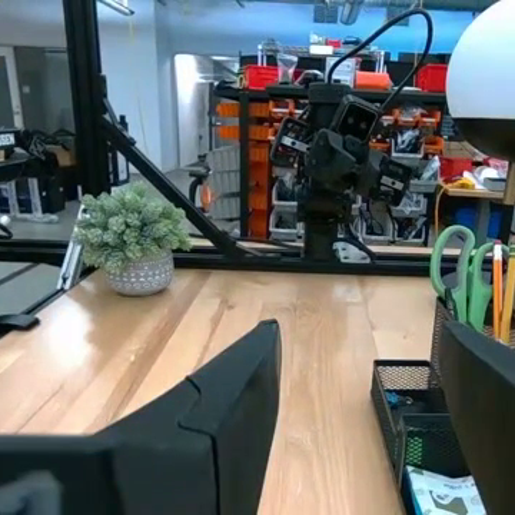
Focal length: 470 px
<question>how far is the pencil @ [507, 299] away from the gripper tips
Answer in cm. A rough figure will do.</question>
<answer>Estimated at 30cm.</answer>
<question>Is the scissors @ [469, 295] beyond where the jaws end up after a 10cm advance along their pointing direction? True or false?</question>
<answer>True</answer>
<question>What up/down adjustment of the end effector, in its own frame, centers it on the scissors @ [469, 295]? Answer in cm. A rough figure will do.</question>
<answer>The gripper should go 11cm down.</answer>
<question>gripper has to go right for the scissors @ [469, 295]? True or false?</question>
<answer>True</answer>
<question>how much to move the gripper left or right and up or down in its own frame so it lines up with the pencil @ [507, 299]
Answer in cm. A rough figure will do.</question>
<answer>You'd move 15cm right and 11cm down.</answer>
